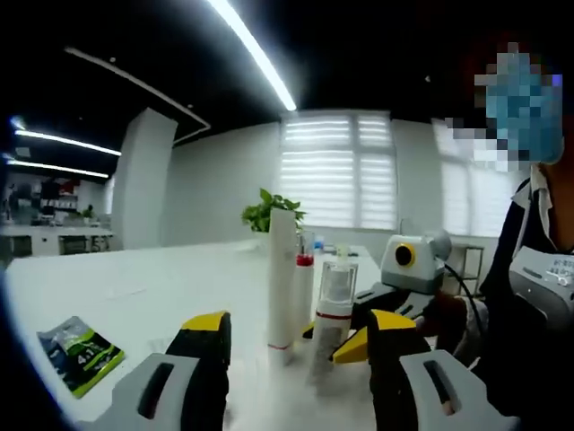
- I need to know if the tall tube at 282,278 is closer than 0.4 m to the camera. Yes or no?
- Yes
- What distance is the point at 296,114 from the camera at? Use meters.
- 2.64 m
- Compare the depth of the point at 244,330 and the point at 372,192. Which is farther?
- The point at 372,192
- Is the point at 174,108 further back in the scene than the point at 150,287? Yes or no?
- Yes
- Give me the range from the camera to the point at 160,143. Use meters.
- 2.13 m
